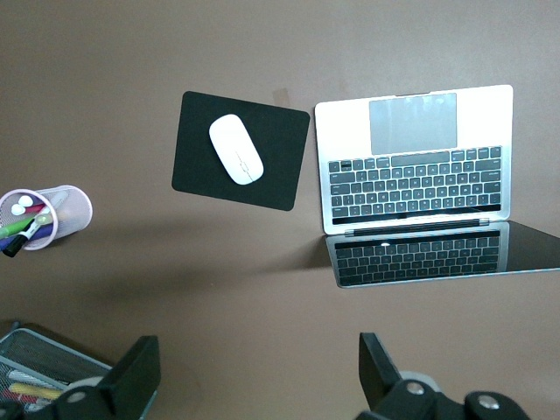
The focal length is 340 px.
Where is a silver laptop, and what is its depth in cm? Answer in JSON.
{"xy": [415, 166], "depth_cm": 53.7}
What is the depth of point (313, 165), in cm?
54.9
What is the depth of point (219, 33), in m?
0.520
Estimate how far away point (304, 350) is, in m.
0.606
